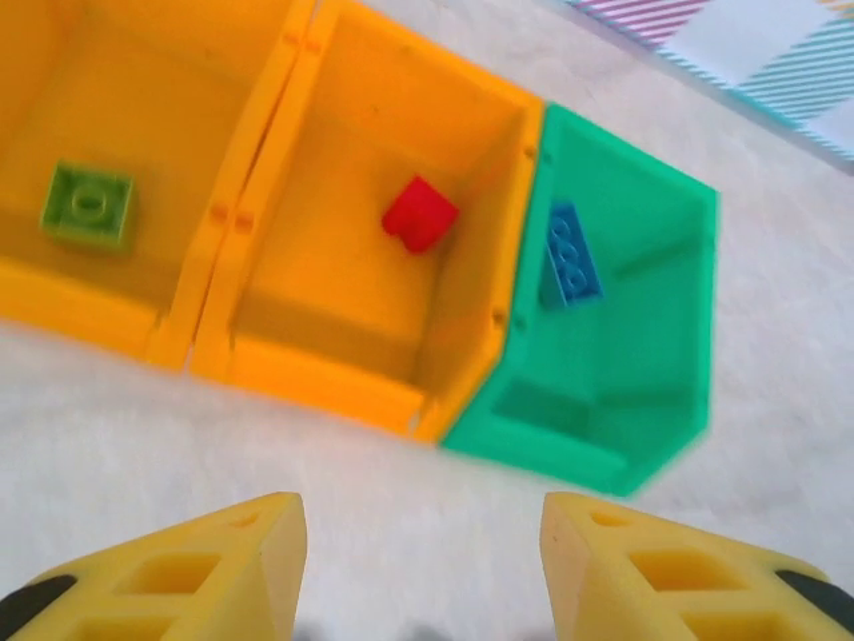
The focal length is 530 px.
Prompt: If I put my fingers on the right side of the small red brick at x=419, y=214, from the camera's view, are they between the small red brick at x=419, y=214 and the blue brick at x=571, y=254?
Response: yes

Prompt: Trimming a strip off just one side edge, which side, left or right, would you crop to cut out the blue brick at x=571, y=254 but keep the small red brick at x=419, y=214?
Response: right

